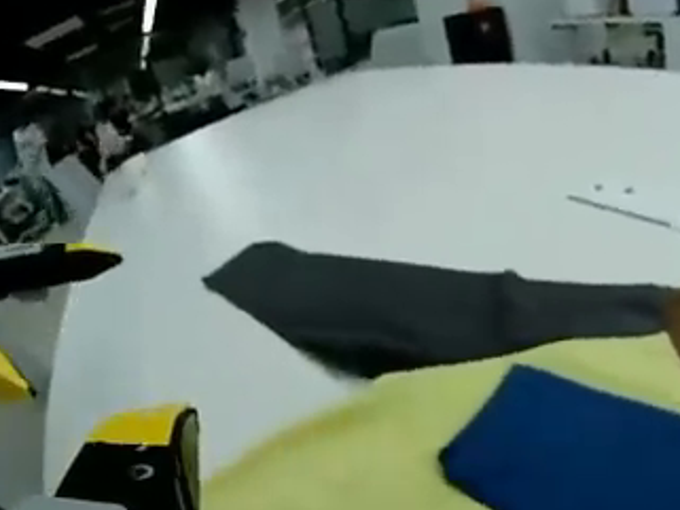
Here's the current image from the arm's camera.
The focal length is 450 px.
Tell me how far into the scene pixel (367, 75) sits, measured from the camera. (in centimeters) About 165.2 cm.
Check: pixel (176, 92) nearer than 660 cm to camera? Yes.
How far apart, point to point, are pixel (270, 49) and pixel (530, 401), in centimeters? About 555.6 cm.
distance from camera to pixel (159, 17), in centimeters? About 445.5 cm.
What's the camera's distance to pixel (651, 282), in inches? About 10.5 in.
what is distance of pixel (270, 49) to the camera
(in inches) About 199.0 in.
